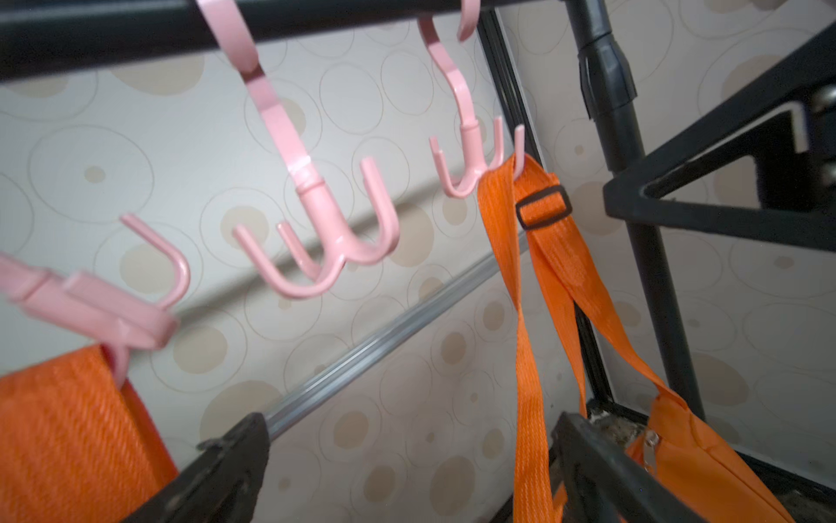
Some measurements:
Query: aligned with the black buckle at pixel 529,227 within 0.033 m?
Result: No
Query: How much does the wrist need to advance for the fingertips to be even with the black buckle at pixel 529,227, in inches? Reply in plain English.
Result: Projected onto the approach axis, the distance from the fingertips to the black buckle at pixel 529,227 comes to 5.1 in.
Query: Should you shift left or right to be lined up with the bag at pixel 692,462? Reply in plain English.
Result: Horizontally, the bag at pixel 692,462 is offset from the gripper to the right.
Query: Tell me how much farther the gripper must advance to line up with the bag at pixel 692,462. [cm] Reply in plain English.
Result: The fingertips would draw even with the bag at pixel 692,462 after a forward move of 7.9 cm.
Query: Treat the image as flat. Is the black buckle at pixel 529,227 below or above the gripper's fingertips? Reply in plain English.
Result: In the image, the black buckle at pixel 529,227 is above the gripper's fingertips.
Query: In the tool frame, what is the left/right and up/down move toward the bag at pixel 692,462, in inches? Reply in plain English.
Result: The sideways and vertical offset from the gripper's axis to the bag at pixel 692,462 is 8.9 in to the right and 6.1 in down.
